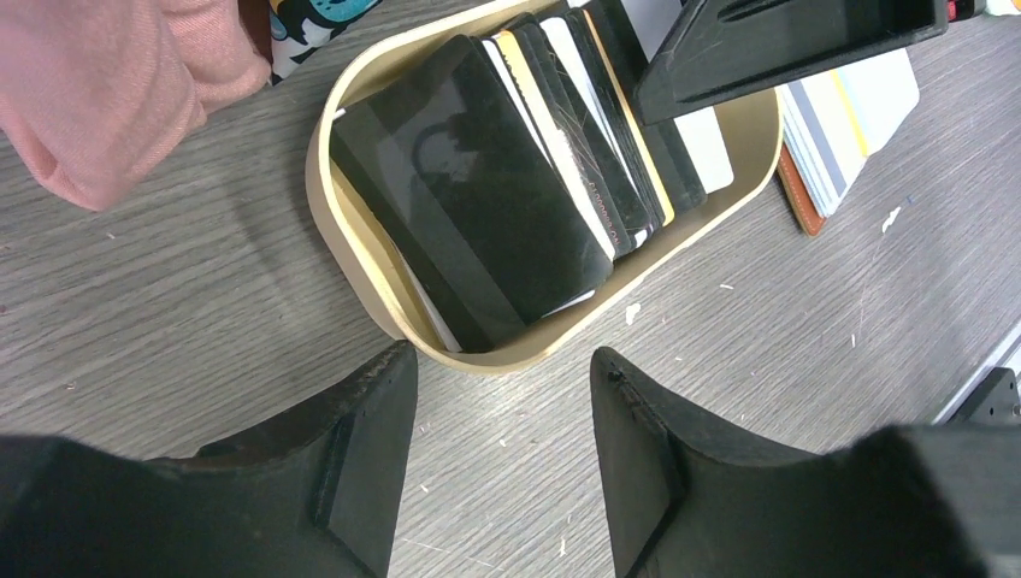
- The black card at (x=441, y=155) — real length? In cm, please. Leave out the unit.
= 8.5
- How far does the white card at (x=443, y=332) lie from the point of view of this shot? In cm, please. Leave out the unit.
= 17.5
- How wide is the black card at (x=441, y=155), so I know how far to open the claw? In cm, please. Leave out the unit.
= 5.4
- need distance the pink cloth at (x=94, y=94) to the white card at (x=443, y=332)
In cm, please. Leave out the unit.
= 12.1
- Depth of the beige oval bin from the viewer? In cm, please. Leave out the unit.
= 22.7
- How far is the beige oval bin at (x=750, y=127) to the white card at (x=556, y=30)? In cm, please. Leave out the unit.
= 10.5
